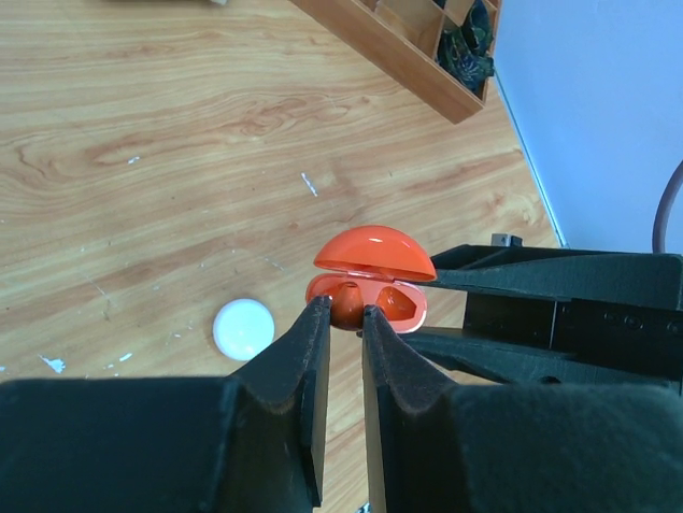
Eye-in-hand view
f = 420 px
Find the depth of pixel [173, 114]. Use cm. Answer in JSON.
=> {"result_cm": 35.7}
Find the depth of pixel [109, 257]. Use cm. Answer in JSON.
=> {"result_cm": 31.0}
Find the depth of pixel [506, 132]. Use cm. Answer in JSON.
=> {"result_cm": 61.4}
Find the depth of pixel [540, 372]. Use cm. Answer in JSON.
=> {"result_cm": 16.9}
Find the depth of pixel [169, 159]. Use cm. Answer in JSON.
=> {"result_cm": 34.8}
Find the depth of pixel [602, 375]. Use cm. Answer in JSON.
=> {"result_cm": 16.3}
